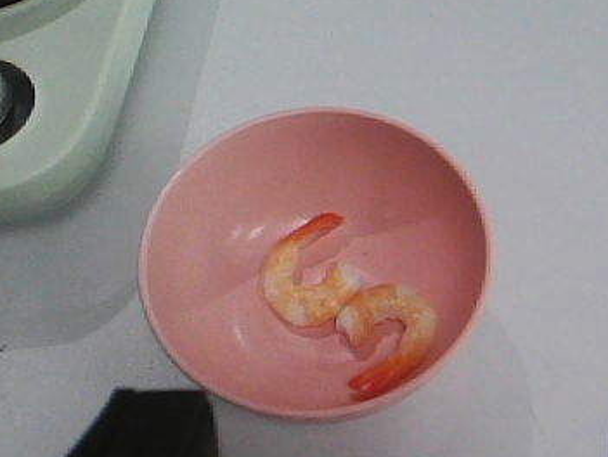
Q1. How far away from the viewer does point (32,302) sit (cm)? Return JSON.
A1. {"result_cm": 39.7}

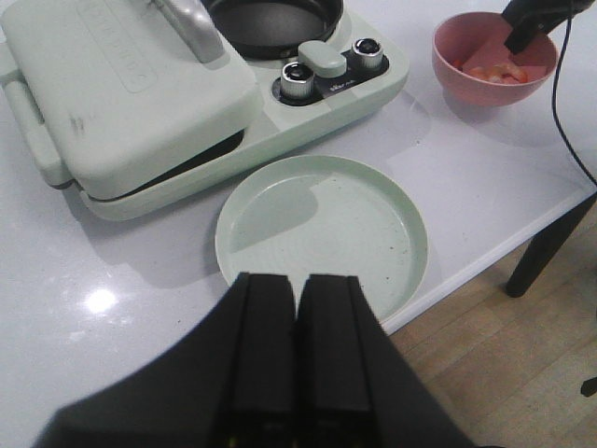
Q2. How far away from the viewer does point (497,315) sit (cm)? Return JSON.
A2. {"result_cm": 123.1}

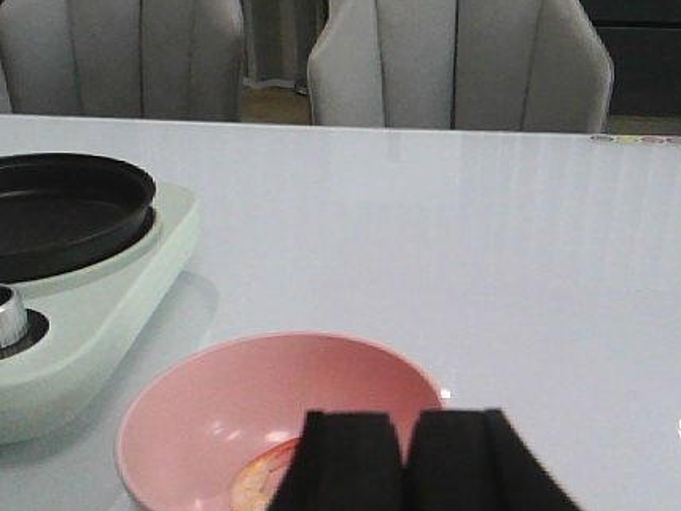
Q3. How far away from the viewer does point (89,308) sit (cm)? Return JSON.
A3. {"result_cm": 41.4}

